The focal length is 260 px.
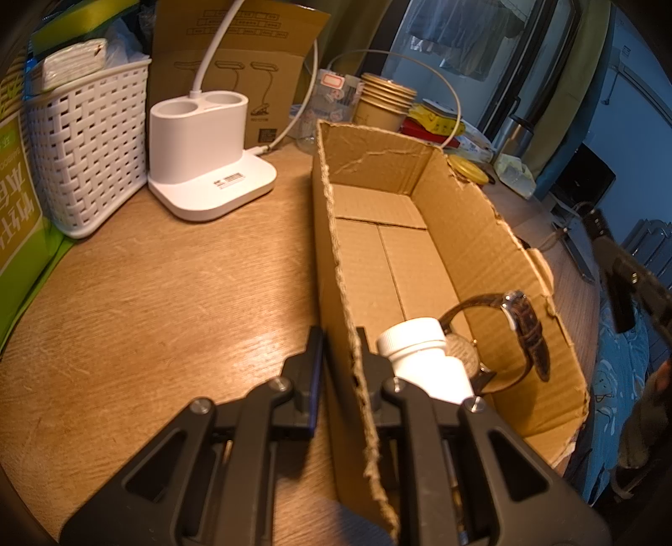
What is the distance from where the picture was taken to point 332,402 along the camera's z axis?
0.104 meters

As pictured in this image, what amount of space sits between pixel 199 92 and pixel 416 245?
23.3 cm

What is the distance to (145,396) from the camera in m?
0.090

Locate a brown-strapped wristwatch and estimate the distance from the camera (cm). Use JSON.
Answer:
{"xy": [520, 324], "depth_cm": 9.5}

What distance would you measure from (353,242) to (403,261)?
4.3 cm

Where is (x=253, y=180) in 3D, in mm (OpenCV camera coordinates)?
(-68, -77, 201)

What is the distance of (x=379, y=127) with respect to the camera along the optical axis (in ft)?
0.915

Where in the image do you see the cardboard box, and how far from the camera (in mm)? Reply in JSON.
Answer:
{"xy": [336, 269], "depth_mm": 97}

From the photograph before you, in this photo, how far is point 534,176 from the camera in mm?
868

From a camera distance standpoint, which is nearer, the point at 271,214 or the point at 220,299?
the point at 220,299

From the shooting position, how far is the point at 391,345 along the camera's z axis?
111 mm

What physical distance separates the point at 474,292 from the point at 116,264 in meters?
0.255

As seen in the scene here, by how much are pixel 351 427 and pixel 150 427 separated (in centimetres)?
9.6

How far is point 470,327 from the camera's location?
17.2 centimetres

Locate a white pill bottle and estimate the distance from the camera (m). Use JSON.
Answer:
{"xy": [419, 353], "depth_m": 0.105}

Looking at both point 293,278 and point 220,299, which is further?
point 293,278

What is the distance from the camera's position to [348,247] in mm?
196

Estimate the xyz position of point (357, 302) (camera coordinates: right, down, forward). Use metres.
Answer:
(0.015, 0.020, 0.165)

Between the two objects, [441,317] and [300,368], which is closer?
[300,368]

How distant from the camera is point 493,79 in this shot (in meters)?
1.147
